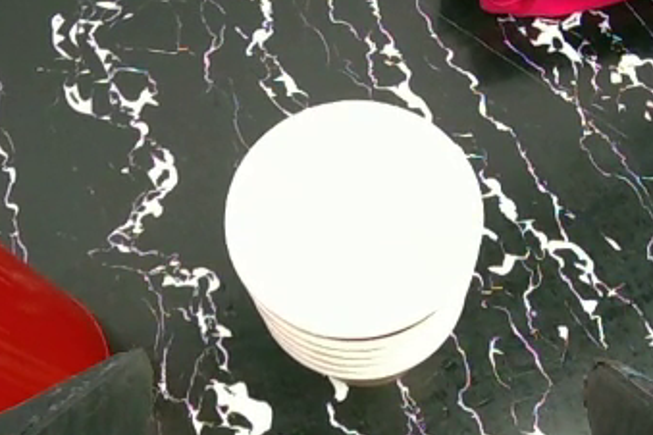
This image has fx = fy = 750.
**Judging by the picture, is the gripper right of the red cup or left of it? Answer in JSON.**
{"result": "right"}

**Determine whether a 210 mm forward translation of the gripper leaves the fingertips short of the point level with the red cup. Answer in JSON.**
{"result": false}

